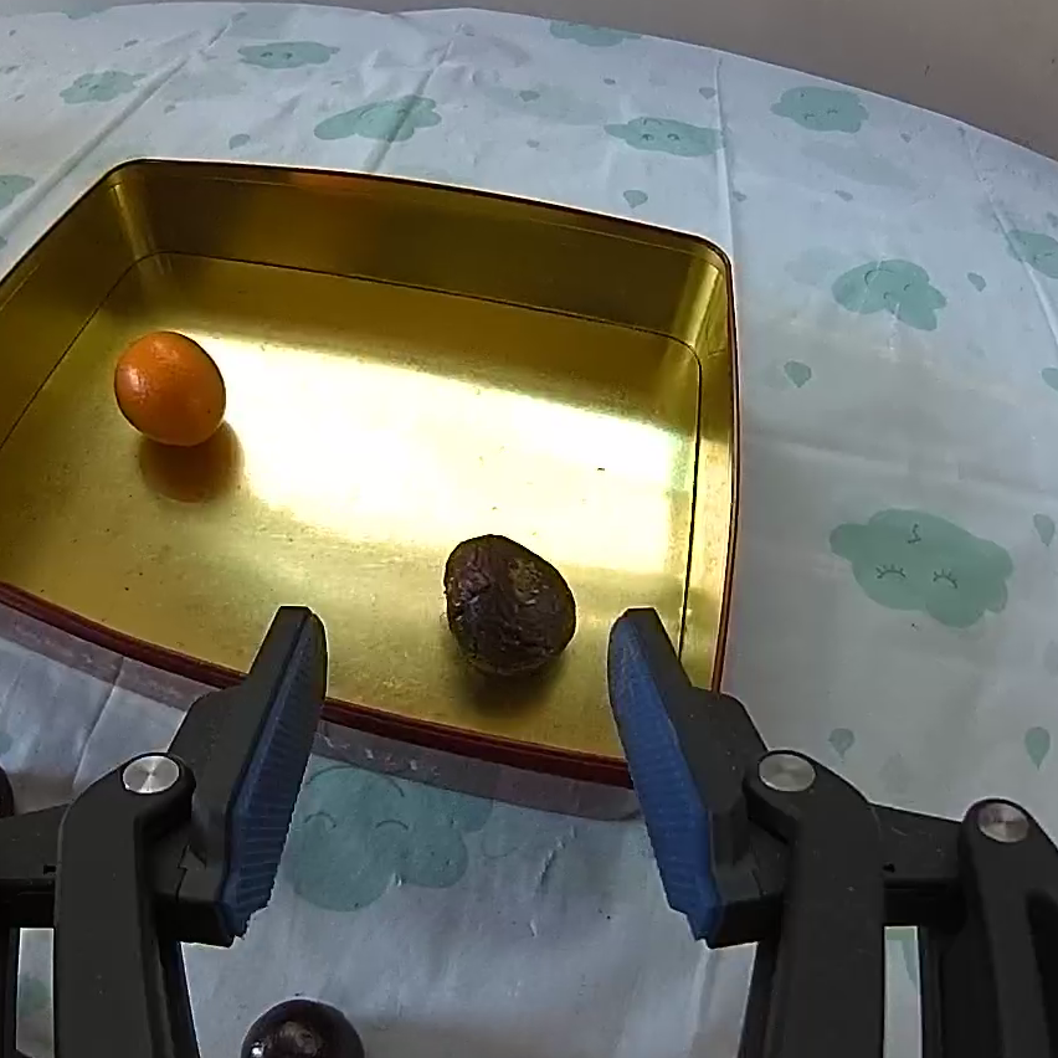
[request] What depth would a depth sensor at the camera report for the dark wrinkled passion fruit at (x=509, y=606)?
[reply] ~18.4 cm
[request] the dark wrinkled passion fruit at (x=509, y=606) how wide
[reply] ~3.4 cm
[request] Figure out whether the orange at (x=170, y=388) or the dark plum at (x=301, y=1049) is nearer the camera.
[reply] the dark plum
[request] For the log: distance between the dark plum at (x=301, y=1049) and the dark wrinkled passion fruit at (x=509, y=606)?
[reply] ~11.8 cm
